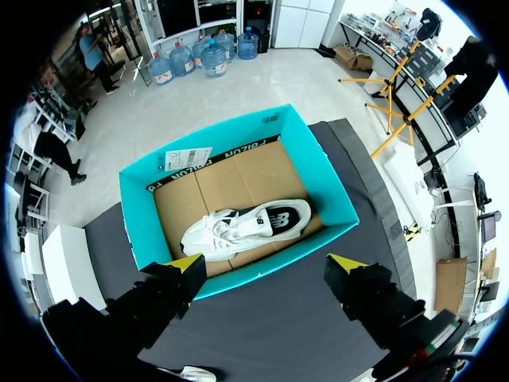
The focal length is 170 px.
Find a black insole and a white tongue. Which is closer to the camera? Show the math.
Black insole: at (283, 218), depth: about 36.4 cm
White tongue: at (255, 226), depth: about 30.2 cm
Comparison: 30.2 < 36.4
Answer: white tongue
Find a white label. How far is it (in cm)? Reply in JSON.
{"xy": [192, 157], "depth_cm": 34.9}
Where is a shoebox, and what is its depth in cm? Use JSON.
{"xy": [257, 158], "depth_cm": 44.2}
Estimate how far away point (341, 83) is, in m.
1.71
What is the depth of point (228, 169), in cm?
42.9
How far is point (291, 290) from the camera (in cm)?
36.9
